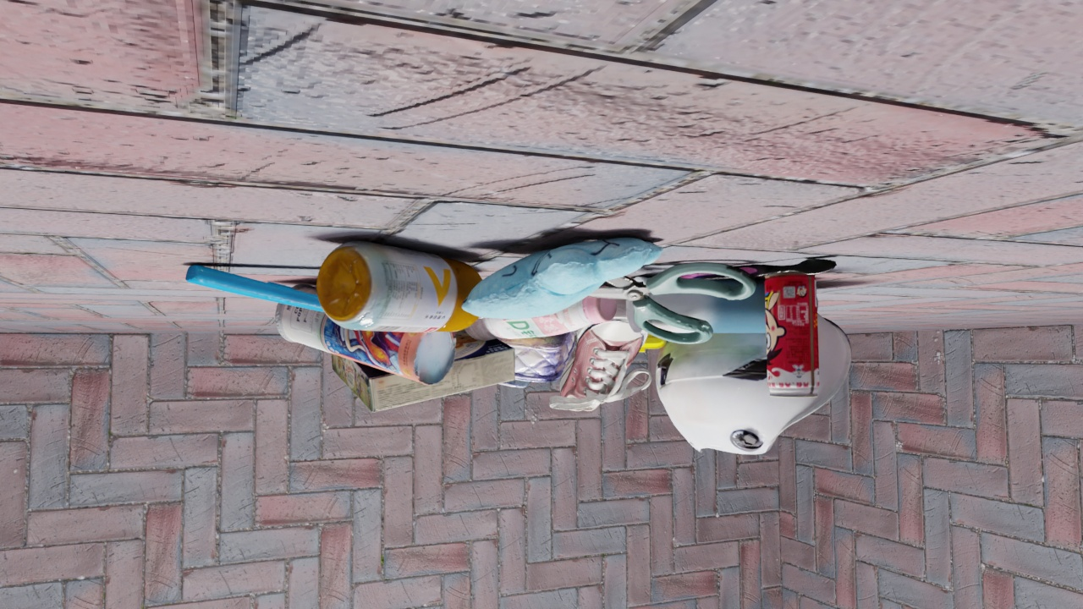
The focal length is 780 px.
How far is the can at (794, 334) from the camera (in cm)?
83.4
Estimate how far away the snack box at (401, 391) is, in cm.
96.6
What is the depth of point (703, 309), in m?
0.850
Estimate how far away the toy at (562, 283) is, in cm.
62.0
